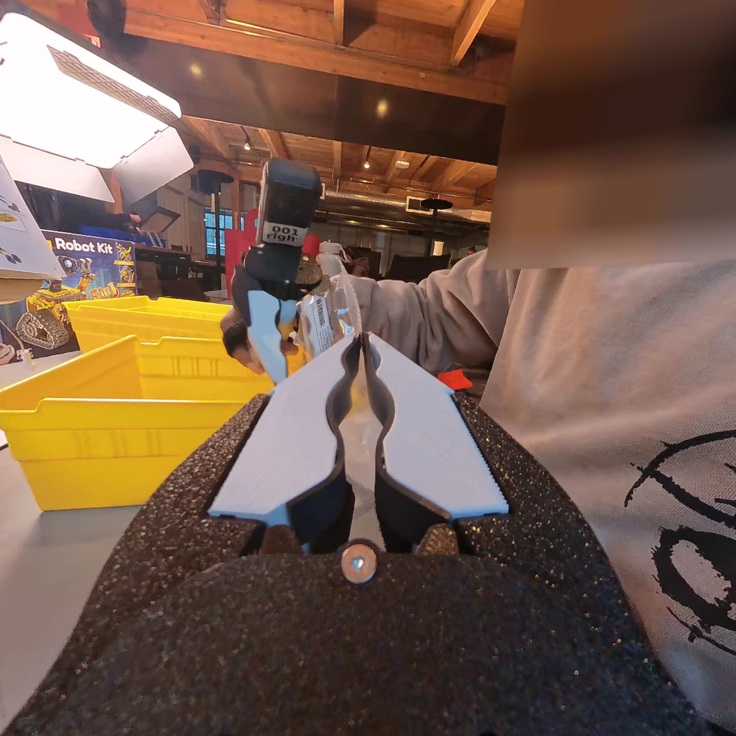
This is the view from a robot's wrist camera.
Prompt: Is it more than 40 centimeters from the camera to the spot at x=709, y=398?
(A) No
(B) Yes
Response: A

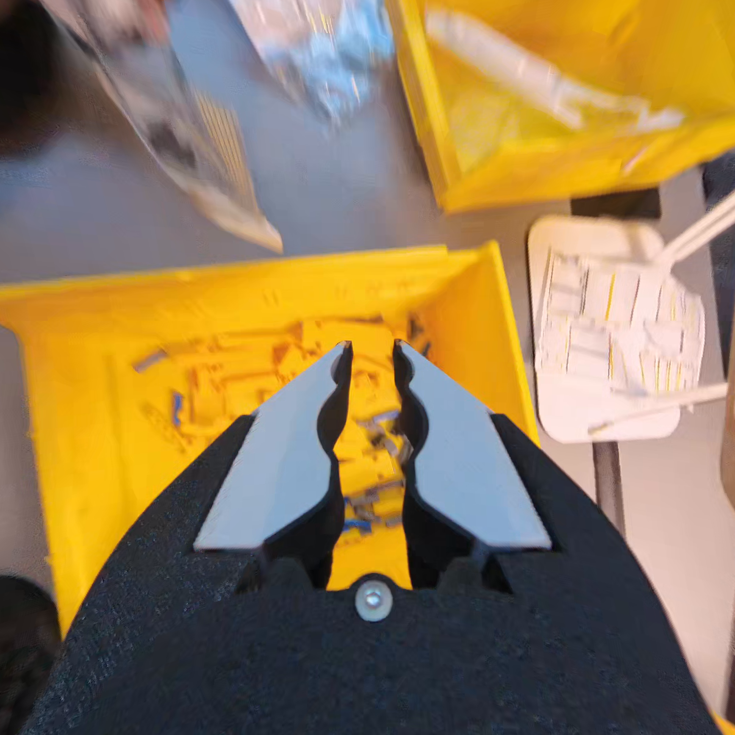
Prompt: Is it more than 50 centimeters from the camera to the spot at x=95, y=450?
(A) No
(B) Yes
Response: A

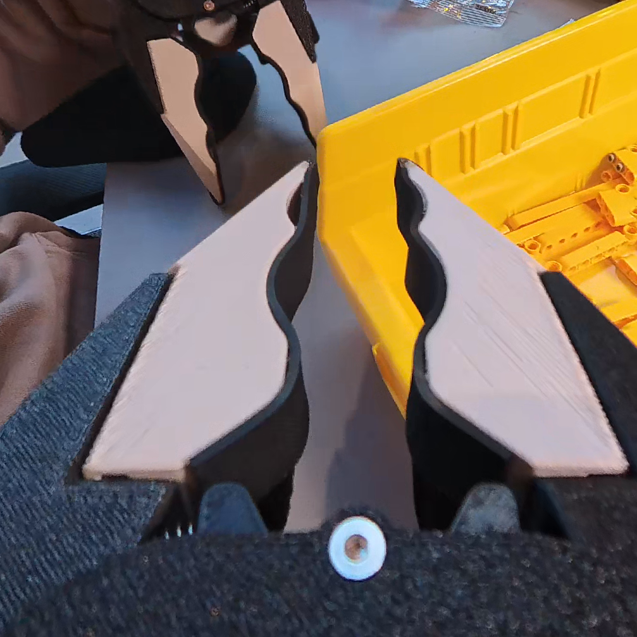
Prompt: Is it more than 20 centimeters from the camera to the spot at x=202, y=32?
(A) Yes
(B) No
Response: A

